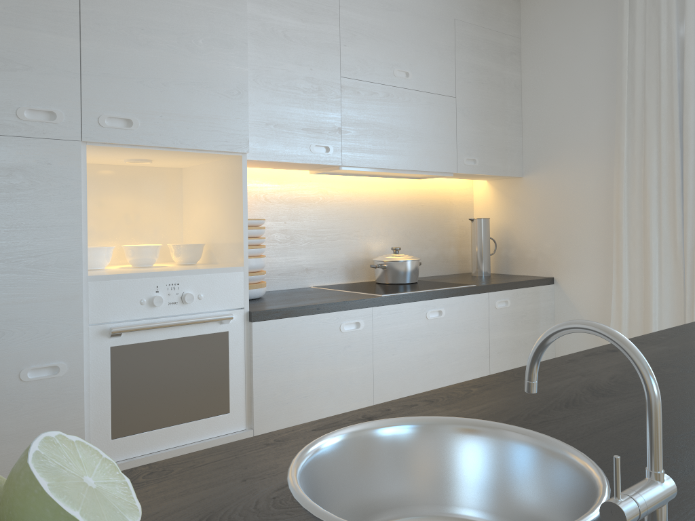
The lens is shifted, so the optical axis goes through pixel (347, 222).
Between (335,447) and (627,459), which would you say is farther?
(335,447)

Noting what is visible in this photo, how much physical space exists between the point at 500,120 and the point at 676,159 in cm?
99

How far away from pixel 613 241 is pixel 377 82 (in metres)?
1.50

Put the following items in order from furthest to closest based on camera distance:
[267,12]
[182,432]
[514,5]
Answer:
[514,5] > [267,12] > [182,432]

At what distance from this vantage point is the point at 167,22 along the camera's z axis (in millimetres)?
2081

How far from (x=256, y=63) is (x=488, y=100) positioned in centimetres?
153

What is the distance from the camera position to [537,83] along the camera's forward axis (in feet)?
11.8

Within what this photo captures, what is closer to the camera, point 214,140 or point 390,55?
point 214,140

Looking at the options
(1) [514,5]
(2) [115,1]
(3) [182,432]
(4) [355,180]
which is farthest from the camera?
(1) [514,5]

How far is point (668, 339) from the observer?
161 centimetres

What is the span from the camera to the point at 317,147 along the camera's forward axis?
2.74m

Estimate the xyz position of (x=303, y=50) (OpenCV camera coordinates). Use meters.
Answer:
(-0.20, -0.77, 2.68)

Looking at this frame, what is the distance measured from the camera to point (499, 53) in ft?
11.6

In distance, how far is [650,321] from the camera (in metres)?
2.95

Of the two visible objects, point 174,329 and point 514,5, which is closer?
point 174,329

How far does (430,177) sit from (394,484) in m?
2.59

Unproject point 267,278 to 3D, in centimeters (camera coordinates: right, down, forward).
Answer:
(-40, 28, 299)

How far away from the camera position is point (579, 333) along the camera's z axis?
3389 mm

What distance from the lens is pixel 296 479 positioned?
74 cm

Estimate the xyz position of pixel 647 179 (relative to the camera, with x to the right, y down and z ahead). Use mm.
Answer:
(1495, -216, 2998)

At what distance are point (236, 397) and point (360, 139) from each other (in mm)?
1317

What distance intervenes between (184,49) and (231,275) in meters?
0.83

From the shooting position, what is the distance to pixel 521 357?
331 centimetres
